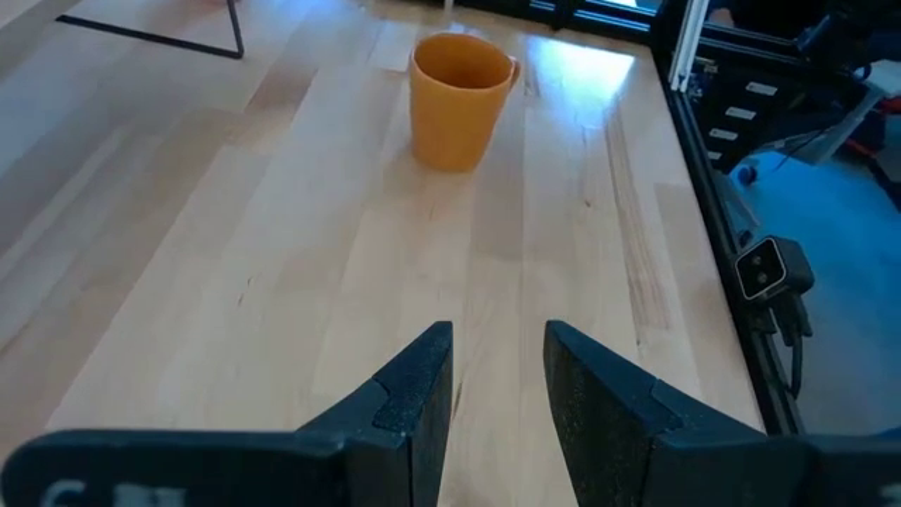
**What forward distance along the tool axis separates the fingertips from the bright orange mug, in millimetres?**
366 mm

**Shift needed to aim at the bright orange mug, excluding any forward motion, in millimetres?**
left 2 mm and up 74 mm

